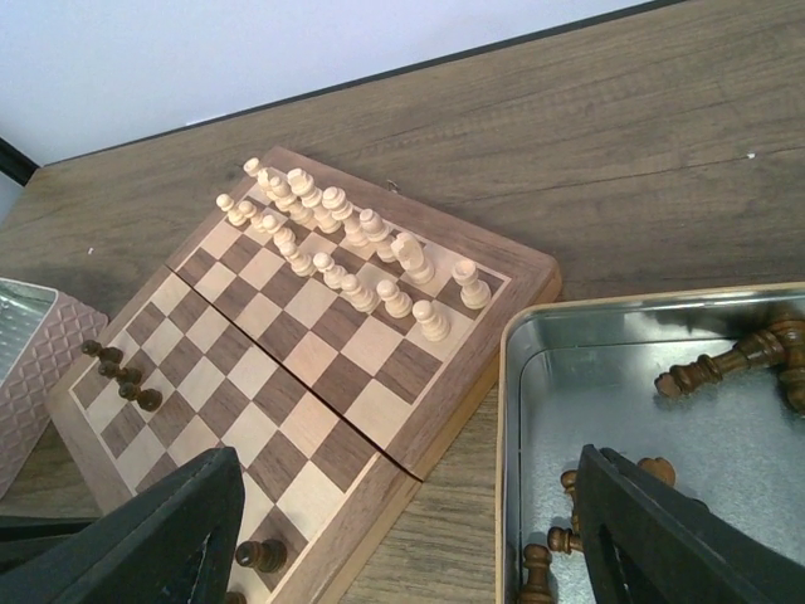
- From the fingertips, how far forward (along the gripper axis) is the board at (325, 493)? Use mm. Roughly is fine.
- 122 mm
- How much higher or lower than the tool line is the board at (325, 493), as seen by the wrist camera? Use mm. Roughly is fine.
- down by 133 mm
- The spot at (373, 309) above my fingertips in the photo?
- yes
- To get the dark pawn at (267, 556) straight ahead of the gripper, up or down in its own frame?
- down
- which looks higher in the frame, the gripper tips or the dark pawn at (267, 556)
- the gripper tips
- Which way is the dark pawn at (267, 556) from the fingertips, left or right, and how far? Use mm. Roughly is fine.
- left by 69 mm
